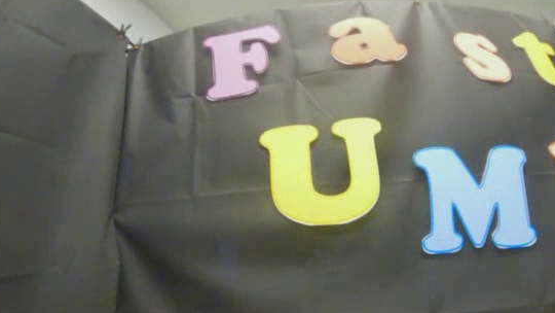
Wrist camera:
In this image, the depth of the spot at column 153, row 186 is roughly 101 centimeters.
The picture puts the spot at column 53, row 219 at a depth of 70 centimeters.
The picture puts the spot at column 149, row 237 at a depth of 94 centimeters.
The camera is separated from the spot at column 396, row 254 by 81 centimeters.
